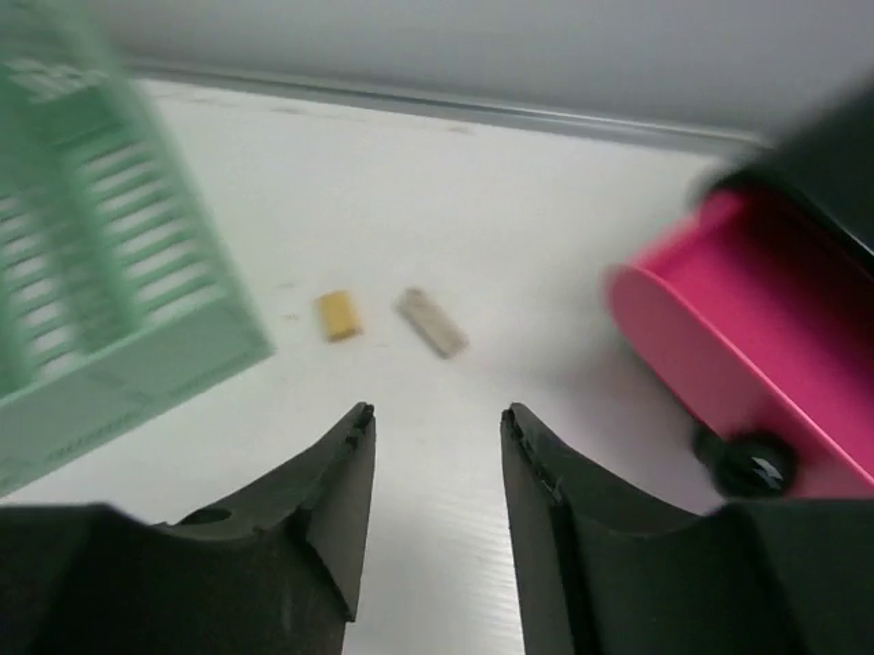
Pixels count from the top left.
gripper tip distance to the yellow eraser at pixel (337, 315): 24.4 centimeters
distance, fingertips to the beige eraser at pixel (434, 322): 22.8 centimeters
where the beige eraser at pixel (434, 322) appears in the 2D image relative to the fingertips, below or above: above
